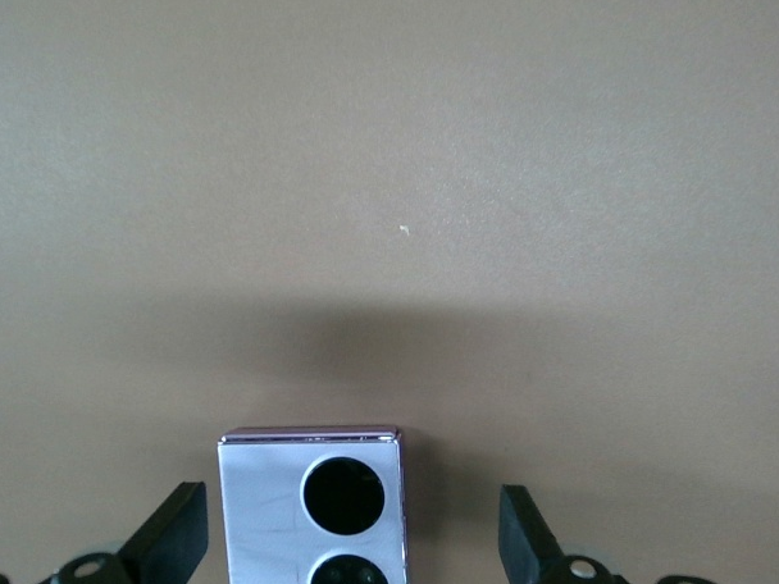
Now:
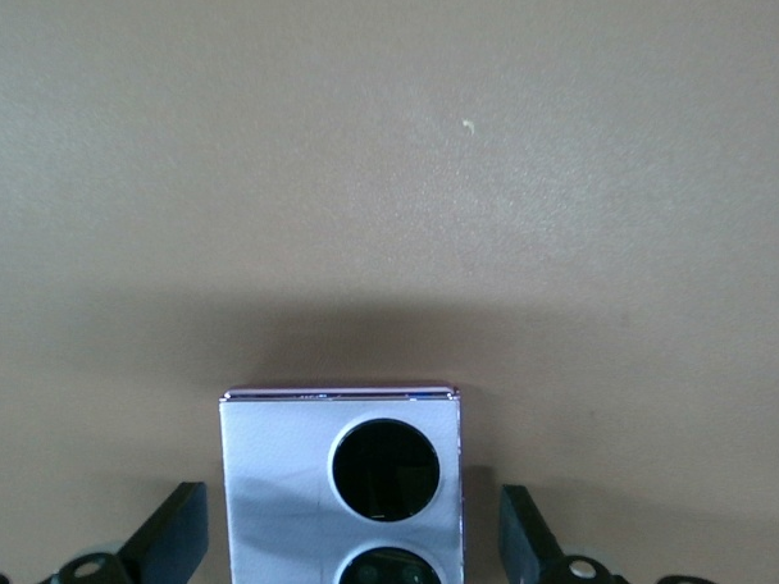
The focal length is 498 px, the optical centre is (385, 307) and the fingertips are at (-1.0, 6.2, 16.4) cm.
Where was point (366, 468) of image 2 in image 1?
[330, 493]
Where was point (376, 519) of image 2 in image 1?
[337, 533]
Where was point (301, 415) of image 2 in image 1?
[279, 454]
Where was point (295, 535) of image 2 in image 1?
[276, 546]
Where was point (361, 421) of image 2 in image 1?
[325, 459]
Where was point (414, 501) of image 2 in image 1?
[366, 519]
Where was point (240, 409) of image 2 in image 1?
[233, 450]
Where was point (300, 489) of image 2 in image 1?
[279, 511]
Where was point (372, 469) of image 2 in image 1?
[334, 494]
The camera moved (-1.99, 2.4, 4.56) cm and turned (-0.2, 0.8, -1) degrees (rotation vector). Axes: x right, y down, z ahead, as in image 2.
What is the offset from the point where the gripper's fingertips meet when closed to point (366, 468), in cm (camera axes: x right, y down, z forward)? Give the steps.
In image 1: (330, 493)
Lens distortion: small
Corrected for the turn = (330, 493) rotated by (0.2, -0.8, 1) degrees = (320, 490)
Shift in x = 320 - 366 = -46 px
Pixels from centre = 320 - 385 = -65 px
Depth = (focal length * move right - pixels from centre * move ahead) / shift = (498 * (-1.99) - (-65) * 4.56) / (-46) = (-991.02 - (-296.4)) / (-46) = -694.62 / (-46) = 15.1 cm
Right of the camera = (x - centre x) * depth / focal length = (366 - 385) * 15.1 / 498 = -0.6 cm
Down from the camera = (y - centre y) * depth / focal length = (468 - 307) * 15.1 / 498 = 4.9 cm
From the fingertips = (right, down, depth) - fingertips = (-0.6, 4.9, 15.1) - (-1.0, 6.2, 16.4) = (0.4, -1.3, -1.3) cm
If I closed now, would that point be between the fingertips? maybe
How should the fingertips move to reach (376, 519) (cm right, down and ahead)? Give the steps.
In image 1: (337, 533)
Lens distortion: small
Corrected for the turn = (337, 533) rotated by (0.2, -0.8, 1) degrees = (326, 530)
Shift in x = 326 - 376 = -50 px
Pixels from centre = 326 - 385 = -59 px
Depth = (focal length * move right - pixels from centre * move ahead) / shift = (498 * (-1.99) - (-59) * 4.56) / (-50) = (-991.02 - (-269.04)) / (-50) = -721.98 / (-50) = 14.4 cm
Right of the camera = (x - centre x) * depth / focal length = (376 - 385) * 14.4 / 498 = -0.3 cm
Down from the camera = (y - centre y) * depth / focal length = (519 - 307) * 14.4 / 498 = 6.1 cm
From the fingertips = (right, down, depth) - fingertips = (-0.3, 6.1, 14.4) - (-1.0, 6.2, 16.4) = (0.7, -0.1, -2.0) cm
If I closed now, would that point be between the fingertips? yes
